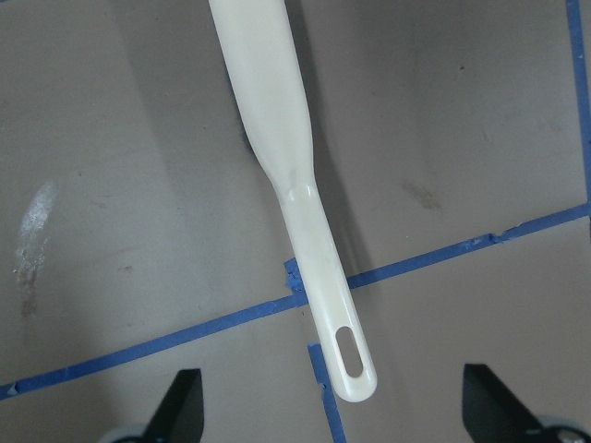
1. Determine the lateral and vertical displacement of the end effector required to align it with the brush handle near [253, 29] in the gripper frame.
Move 1.4 inches to the left and 5.9 inches up.
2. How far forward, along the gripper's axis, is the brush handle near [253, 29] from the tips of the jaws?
That'd be 3.2 inches.
